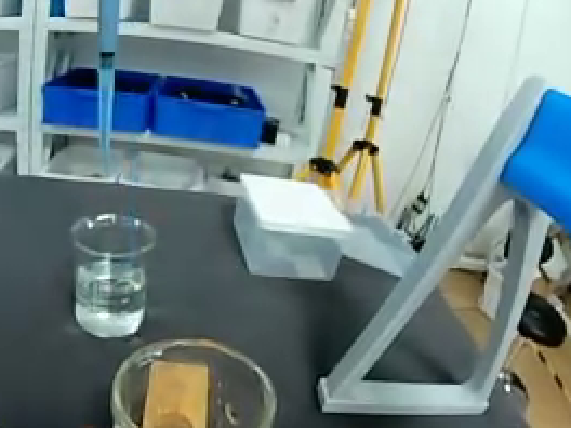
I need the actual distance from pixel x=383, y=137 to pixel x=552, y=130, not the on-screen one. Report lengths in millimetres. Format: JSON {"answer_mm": 2281}
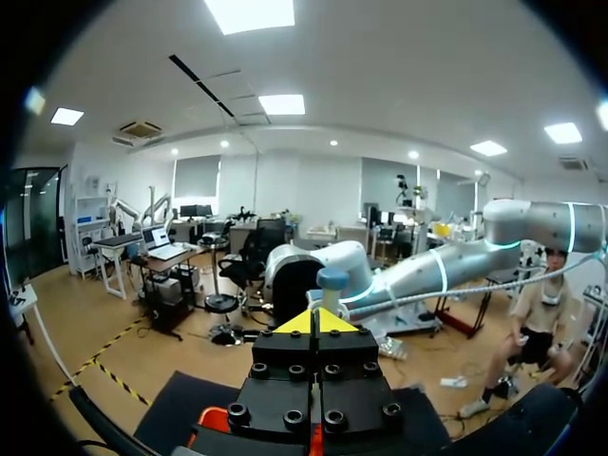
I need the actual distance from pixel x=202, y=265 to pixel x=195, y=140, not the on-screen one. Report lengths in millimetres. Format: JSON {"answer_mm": 2505}
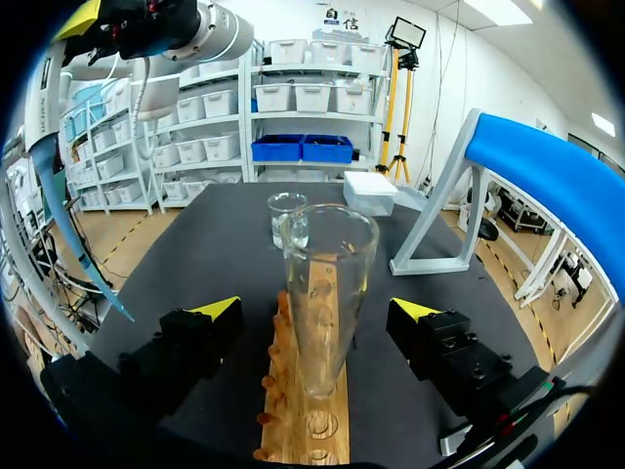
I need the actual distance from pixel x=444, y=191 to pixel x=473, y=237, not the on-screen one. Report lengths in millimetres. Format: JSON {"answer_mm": 121}
